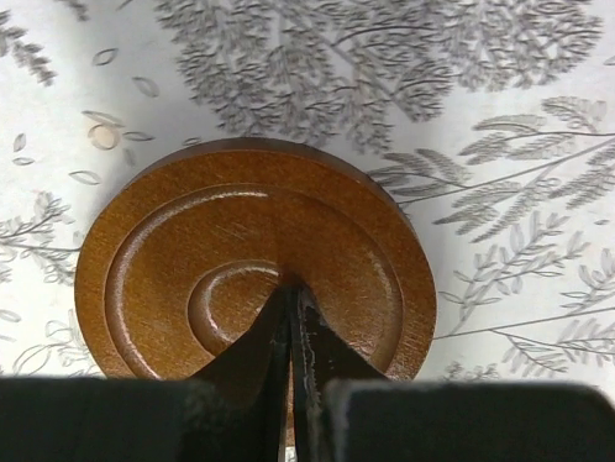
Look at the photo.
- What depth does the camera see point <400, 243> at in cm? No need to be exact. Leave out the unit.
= 14
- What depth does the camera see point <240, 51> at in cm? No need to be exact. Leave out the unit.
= 12
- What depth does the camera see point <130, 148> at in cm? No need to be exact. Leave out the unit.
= 13
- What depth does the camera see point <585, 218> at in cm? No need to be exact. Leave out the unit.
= 14
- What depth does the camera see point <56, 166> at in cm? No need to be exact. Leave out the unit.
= 14
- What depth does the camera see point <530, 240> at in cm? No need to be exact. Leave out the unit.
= 15
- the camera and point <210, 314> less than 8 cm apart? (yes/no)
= No
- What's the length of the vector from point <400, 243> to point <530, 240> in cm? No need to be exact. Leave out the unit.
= 4
